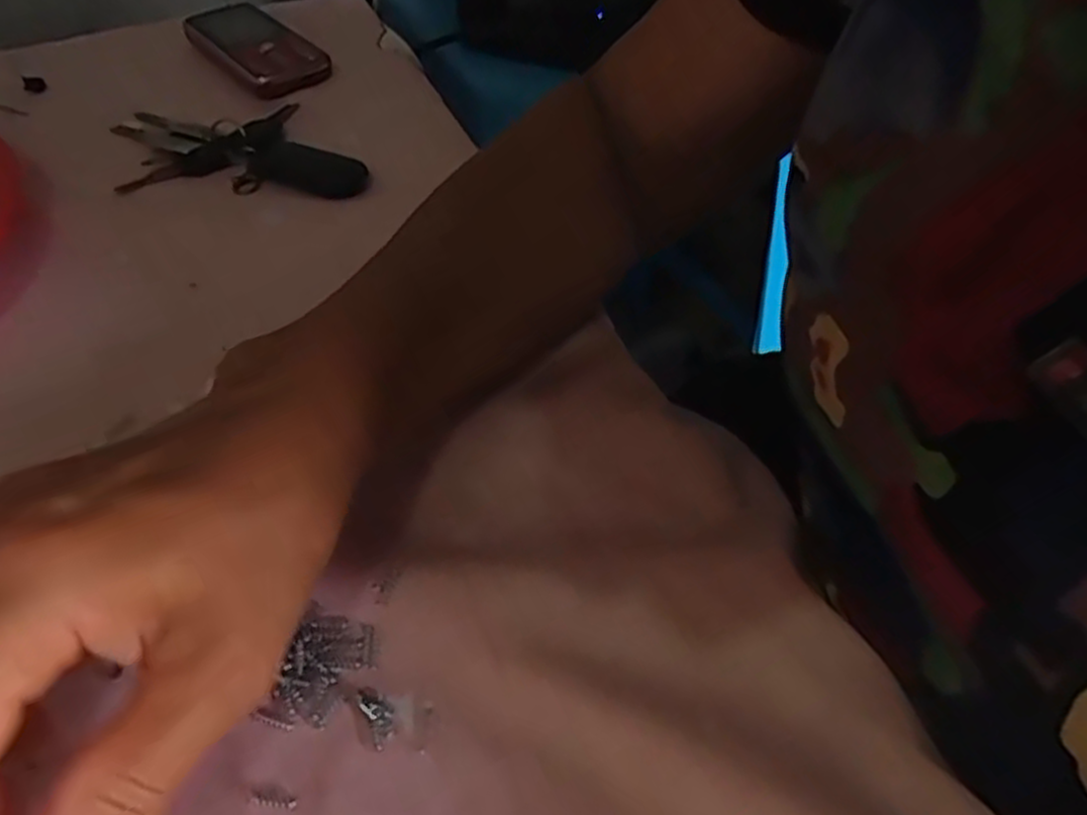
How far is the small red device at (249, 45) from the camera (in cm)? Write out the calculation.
Opposite edges: (200, 12), (311, 86)
True size ≈ 8.4 cm
Apparent size = √((311 - 200)² + (86 - 12)²) = 133 px
Focal length ≈ 800 px
Distance = focal length × true size / apparent size = 800 × 8.4 / 133 = 50.5 cm
